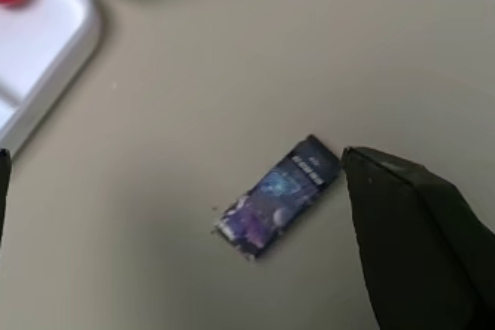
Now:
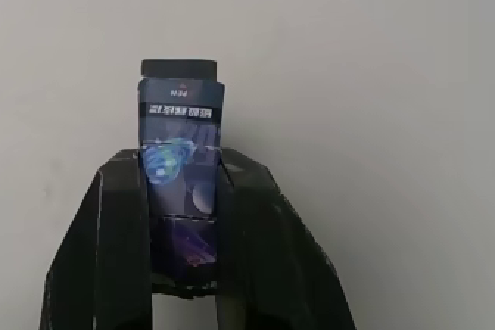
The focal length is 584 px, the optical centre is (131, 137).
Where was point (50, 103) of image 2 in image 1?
[204, 161]
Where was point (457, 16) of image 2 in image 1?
out of view
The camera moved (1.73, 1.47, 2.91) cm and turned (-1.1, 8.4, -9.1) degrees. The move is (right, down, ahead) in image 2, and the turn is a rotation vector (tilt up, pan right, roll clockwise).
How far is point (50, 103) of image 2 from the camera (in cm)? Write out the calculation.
In image 1: (204, 161)
Lens distortion: small
With the camera's turn undone = (204, 161) rotated by (1.1, -8.4, 9.1) degrees = (115, 154)
Parallax in x = 115 - 50 = 65 px
Pixels from centre = 115 - 131 = -16 px
Depth = (focal length * move right - pixels from centre * move ahead) / parallax = (584 * 1.73 - (-16) * 2.91) / 65 = (1010.32 - (-46.56)) / 65 = 1056.88 / 65 = 16.3 cm
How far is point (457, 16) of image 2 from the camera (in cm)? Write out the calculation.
In image 1: out of view, so can't triangulate
Estimated depth ≈ 17.4 cm
